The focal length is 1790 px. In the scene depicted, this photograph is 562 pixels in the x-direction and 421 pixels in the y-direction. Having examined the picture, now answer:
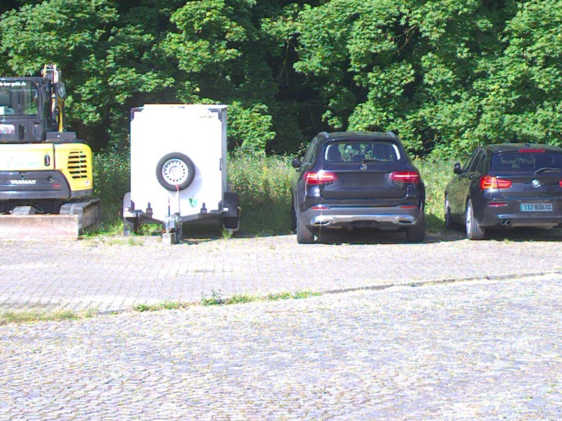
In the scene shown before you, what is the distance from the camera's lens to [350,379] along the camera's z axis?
1151cm

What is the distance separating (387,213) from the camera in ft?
83.1

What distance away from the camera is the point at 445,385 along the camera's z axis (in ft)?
37.0

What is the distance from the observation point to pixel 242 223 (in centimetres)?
2826

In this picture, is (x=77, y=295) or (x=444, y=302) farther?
(x=77, y=295)

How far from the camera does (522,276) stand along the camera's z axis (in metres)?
20.4

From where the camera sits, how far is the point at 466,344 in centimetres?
1342

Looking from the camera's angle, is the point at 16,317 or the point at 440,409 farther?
the point at 16,317

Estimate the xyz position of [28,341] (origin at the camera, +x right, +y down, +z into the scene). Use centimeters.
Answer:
(-200, 103, 1428)

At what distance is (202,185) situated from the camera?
27.0 m

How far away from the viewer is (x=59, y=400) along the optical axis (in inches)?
421

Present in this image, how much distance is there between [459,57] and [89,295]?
2146 cm

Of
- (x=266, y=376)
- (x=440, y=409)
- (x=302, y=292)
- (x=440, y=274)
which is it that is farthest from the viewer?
(x=440, y=274)

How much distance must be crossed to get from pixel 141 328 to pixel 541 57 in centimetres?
2797

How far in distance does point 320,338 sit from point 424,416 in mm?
3840

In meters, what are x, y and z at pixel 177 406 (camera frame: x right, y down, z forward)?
(-0.59, 1.12, 10.37)

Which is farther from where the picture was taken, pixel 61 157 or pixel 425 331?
pixel 61 157

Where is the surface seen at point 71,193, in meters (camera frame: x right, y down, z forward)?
(-3.32, -0.27, 28.43)

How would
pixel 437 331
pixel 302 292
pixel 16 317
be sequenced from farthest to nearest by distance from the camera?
pixel 302 292, pixel 16 317, pixel 437 331

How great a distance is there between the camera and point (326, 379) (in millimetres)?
11554

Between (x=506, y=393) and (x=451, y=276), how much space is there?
31.3ft

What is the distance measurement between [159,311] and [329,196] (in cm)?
879

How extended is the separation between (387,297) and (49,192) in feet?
36.7
